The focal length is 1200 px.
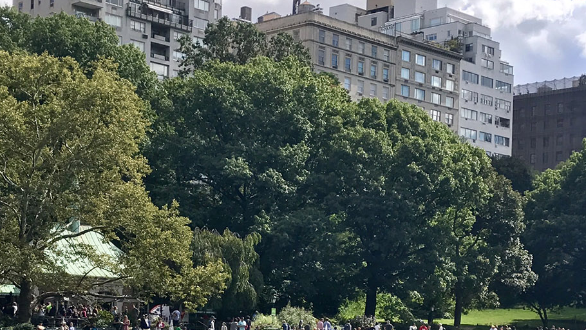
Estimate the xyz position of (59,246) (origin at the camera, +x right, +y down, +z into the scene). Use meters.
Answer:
(-12.37, 4.32, 63.88)

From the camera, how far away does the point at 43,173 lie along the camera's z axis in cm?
6108

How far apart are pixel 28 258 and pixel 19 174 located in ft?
15.3

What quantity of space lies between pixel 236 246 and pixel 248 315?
4579mm

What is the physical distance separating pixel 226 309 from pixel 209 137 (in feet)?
45.9

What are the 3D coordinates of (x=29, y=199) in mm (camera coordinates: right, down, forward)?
(-13347, 1743, 61036)

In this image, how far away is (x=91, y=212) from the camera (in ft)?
200

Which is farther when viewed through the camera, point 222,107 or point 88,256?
point 222,107

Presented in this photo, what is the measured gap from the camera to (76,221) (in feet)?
209

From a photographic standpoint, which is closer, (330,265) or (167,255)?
(167,255)

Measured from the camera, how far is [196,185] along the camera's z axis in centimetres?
7901

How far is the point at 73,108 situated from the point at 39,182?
4075 millimetres

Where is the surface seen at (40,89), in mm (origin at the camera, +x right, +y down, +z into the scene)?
(-12991, -3868, 62078)

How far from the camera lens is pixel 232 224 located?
256 ft

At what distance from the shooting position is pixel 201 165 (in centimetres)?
7755

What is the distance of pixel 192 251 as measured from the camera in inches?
2604

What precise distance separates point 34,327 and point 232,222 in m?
20.7

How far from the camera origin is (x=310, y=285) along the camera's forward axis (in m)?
78.3

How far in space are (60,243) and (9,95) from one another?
28.8 ft

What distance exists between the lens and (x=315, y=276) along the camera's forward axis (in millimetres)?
76984
